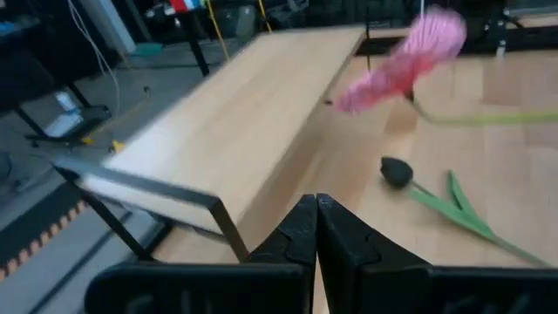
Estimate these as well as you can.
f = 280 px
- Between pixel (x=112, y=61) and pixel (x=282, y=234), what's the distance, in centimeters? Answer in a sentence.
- In the real scene, pixel (x=112, y=61) and pixel (x=282, y=234) are separated by 457.6 cm, point to point.
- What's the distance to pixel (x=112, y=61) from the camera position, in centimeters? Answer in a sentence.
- The depth of pixel (x=112, y=61) is 379.0 cm.
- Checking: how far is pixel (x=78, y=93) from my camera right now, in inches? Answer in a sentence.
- Pixel (x=78, y=93) appears at a camera distance of 113.2 in.
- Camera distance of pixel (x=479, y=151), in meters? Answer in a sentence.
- In camera coordinates, pixel (x=479, y=151) has a depth of 0.391 m.
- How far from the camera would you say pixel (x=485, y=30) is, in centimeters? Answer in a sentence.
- Along the camera's viewing axis, pixel (x=485, y=30) is 57.7 cm out.
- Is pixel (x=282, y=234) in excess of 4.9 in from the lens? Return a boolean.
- False
